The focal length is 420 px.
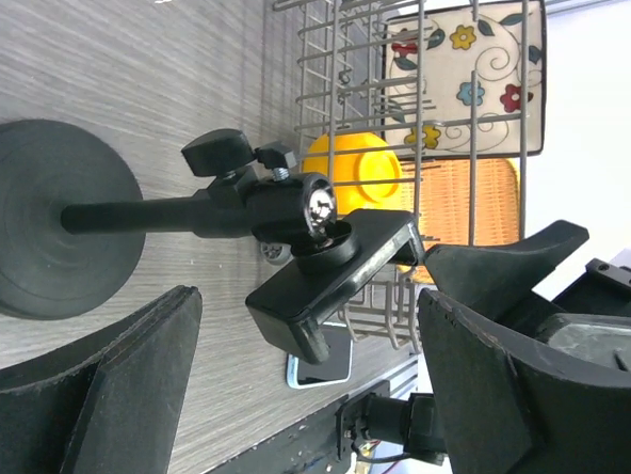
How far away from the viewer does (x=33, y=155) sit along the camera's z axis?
22.0 centimetres

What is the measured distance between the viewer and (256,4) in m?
0.419

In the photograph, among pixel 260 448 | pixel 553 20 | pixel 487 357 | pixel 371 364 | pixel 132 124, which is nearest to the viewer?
pixel 487 357

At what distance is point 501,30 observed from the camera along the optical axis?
56.2 centimetres

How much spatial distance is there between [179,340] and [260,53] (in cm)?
37.1

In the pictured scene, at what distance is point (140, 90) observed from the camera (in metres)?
0.297

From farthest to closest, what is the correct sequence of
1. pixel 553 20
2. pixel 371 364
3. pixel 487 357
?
pixel 553 20 > pixel 371 364 > pixel 487 357

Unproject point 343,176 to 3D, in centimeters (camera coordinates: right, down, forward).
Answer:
(2.6, -5.6, 39.0)

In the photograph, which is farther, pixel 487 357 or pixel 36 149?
pixel 36 149

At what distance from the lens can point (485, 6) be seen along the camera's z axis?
569 mm

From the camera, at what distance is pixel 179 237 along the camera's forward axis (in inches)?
12.88

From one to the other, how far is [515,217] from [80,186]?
0.560 metres

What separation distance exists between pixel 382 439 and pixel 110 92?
1.854 ft

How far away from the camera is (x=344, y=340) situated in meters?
0.565

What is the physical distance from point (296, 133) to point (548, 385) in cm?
44.4

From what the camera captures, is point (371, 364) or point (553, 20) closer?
point (371, 364)

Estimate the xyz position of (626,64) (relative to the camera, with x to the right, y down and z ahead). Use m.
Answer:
(0.599, -0.332, 0.795)

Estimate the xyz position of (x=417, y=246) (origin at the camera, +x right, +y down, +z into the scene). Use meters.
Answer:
(0.042, 0.004, 0.171)

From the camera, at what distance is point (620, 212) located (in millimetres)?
780

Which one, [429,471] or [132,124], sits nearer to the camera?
[132,124]

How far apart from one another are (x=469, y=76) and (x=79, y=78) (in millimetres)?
496

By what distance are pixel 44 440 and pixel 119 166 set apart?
23.6 centimetres

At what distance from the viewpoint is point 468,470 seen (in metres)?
0.099
